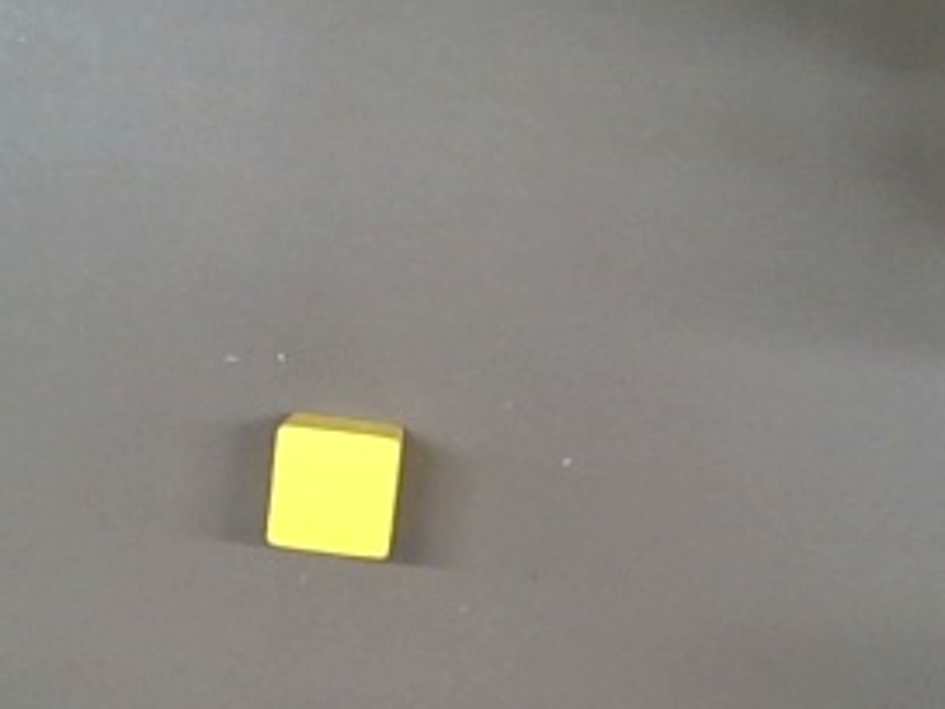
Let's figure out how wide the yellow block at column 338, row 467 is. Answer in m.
around 0.050 m
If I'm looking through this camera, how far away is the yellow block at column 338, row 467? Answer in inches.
around 21.3 in
